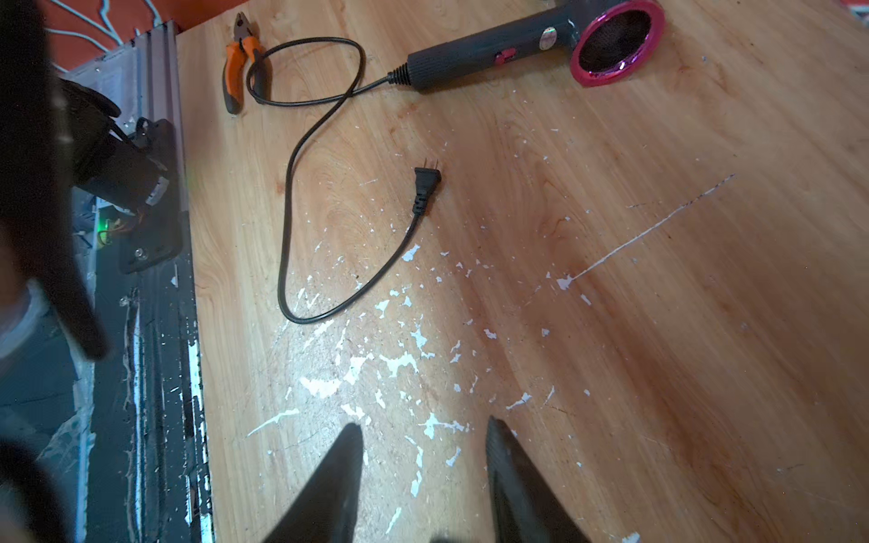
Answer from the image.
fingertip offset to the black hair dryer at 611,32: 0.175 m right, then 0.143 m up, then 0.290 m forward
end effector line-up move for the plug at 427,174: 0.001 m left, then 0.027 m up
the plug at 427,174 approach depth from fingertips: 0.248 m
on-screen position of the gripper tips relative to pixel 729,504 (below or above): above
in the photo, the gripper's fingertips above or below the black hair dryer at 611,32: below
